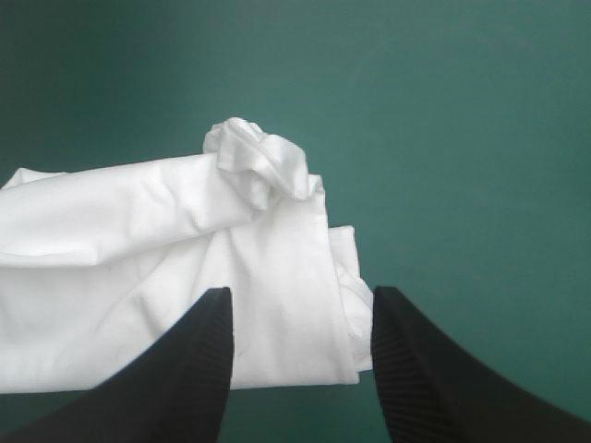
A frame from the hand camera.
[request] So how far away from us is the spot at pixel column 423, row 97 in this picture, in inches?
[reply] That's 11.4 inches.
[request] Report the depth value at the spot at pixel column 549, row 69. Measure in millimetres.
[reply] Approximately 294 millimetres.
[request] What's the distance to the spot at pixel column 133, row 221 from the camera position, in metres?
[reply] Its depth is about 0.245 metres.
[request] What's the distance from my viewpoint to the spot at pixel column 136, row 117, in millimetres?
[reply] About 286 millimetres.
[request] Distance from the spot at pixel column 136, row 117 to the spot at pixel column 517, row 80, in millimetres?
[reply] The distance is about 242 millimetres.
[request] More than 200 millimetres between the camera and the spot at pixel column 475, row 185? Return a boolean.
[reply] true
